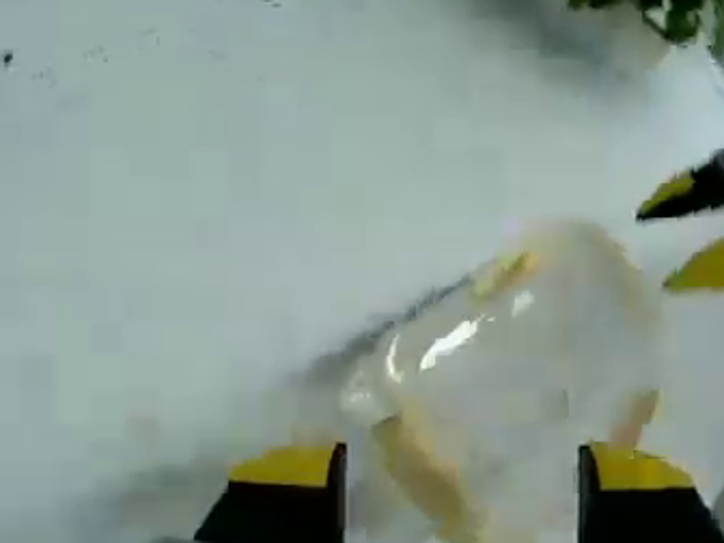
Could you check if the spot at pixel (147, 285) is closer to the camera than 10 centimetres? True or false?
False.
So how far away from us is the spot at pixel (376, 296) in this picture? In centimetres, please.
26.9 centimetres or so.
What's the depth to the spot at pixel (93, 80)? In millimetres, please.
218 millimetres.
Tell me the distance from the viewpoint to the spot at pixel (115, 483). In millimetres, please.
Close to 159 millimetres.
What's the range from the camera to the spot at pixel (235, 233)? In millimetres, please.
I'd say 236 millimetres.
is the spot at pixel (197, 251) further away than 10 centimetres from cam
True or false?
True.
